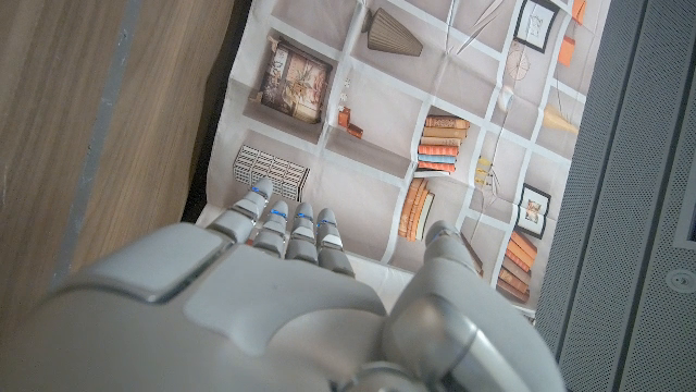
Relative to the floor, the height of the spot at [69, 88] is 0.0 in.
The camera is 7.6 in above the floor.
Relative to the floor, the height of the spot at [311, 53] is 6.1 in.
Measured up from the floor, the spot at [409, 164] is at 16.4 in.
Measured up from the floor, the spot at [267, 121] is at 4.5 in.
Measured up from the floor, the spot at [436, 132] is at 18.3 in.
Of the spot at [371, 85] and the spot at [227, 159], the spot at [227, 159] is lower.
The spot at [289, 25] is 4.0 in above the floor.
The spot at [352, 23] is 8.4 in above the floor.
